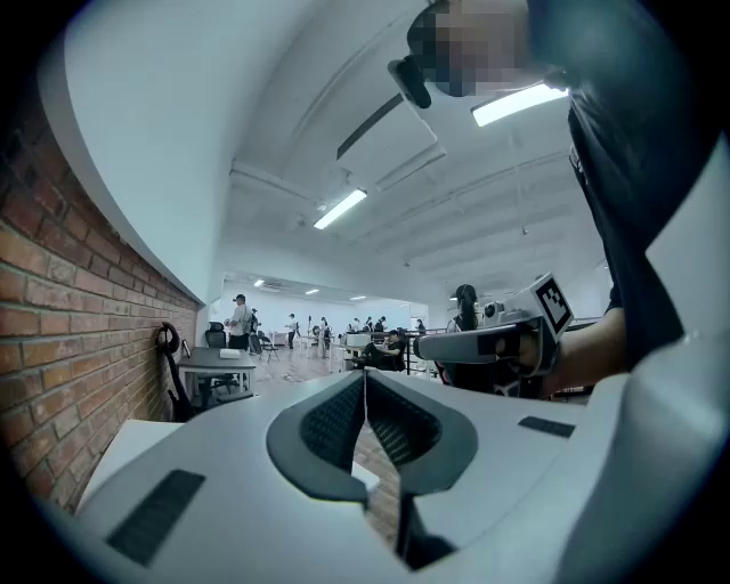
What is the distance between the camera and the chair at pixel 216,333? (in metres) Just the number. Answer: 2.39
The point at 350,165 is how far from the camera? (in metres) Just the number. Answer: 1.59
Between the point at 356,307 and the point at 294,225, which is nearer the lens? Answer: point at 294,225
